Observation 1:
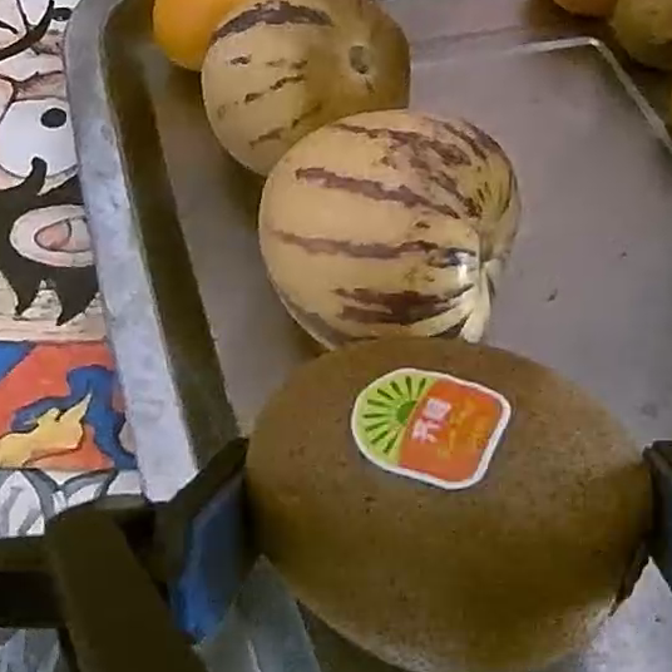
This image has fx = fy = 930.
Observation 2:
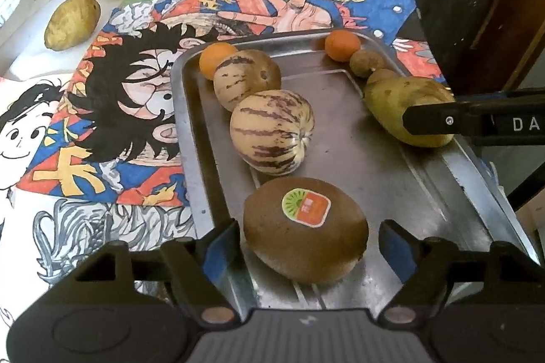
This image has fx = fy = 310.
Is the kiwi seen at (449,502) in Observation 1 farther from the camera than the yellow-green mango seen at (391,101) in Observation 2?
no

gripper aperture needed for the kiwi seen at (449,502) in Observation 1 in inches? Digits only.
2.3

